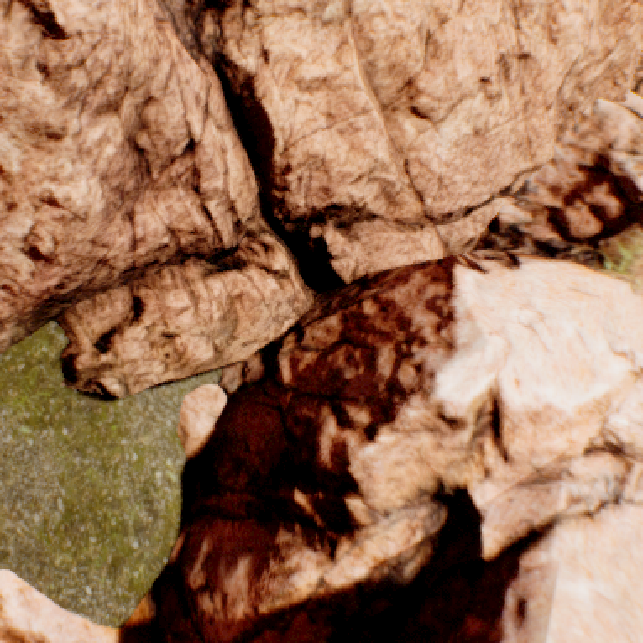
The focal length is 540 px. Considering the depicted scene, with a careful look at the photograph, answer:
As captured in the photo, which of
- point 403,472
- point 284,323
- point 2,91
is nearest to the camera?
point 2,91

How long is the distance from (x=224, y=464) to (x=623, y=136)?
691 cm

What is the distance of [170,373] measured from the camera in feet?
21.3

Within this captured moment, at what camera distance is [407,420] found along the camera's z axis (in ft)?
17.7

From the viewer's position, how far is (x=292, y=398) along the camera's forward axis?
611 cm

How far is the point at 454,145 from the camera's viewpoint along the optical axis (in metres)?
7.24

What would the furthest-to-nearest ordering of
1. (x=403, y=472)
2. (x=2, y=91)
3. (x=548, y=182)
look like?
(x=548, y=182)
(x=403, y=472)
(x=2, y=91)

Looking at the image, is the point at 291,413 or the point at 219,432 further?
the point at 219,432

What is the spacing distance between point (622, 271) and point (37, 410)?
7411 mm

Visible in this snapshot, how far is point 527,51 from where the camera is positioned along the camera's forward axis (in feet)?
23.2

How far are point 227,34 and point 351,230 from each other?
2837mm

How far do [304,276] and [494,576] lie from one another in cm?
422

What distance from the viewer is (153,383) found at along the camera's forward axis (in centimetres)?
639

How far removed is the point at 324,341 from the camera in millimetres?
6502

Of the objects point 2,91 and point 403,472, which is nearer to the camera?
point 2,91

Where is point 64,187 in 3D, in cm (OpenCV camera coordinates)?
(-258, -134, 506)

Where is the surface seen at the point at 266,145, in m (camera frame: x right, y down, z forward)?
(-0.70, -2.14, 6.41)

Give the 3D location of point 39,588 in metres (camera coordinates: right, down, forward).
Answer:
(-3.27, 3.08, 5.91)

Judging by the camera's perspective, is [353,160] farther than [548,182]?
No

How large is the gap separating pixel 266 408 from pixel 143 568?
2.37 metres

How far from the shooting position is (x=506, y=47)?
694 cm

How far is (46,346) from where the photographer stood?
6.32 metres

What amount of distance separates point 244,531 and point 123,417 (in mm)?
2020
